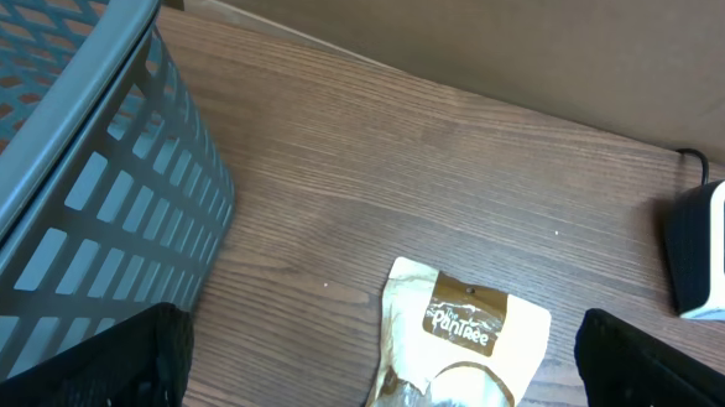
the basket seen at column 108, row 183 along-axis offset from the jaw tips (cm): 9.7
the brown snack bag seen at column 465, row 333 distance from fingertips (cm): 28.9
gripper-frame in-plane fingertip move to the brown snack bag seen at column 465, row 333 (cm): right: 7.6, then down: 20.3
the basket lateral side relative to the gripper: left
